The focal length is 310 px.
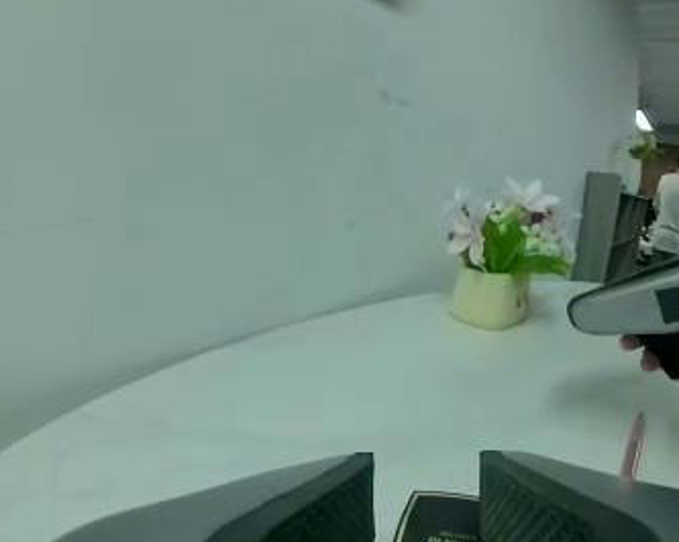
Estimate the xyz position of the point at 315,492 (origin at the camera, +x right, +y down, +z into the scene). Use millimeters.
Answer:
(-10, 65, 80)

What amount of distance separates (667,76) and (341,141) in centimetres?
430.1

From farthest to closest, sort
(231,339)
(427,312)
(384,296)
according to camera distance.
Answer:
(384,296)
(427,312)
(231,339)

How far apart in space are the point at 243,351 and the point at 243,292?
7.2cm

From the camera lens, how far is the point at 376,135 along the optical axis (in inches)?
17.11

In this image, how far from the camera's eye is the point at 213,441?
0.765ft

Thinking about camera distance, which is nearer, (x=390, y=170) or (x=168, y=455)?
(x=168, y=455)

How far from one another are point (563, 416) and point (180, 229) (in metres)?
0.425

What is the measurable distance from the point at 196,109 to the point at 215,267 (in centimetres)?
17.4

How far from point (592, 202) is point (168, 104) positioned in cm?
123.5

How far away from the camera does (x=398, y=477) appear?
0.589ft

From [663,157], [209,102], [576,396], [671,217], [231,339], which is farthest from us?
[663,157]

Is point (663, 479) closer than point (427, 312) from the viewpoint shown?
Yes

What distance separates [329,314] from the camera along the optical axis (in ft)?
1.497

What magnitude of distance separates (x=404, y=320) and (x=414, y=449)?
0.227m

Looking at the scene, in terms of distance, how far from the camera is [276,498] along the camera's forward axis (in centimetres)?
7.6

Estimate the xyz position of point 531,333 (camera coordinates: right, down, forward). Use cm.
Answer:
(24.9, 8.0, 34.6)

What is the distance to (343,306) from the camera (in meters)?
0.468

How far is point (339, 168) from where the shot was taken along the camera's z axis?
0.419 metres

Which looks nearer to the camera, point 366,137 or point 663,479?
point 663,479

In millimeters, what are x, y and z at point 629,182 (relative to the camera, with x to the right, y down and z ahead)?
(1360, -489, 1061)

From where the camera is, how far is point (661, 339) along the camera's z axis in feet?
0.428

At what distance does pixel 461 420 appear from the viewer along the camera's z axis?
0.221 meters
